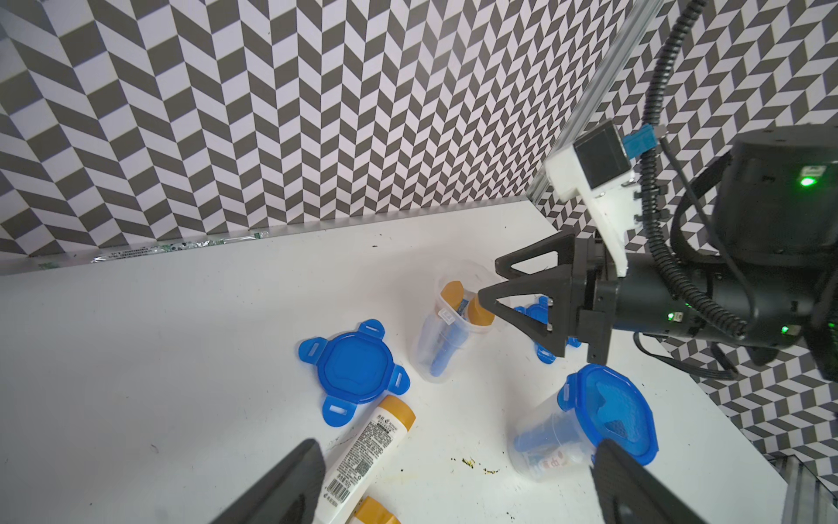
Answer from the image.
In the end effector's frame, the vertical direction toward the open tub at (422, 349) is down.
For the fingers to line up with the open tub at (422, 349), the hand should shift 26 mm to the left.
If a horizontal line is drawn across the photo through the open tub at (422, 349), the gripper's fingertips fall below it.
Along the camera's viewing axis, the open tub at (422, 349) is 345 mm out.
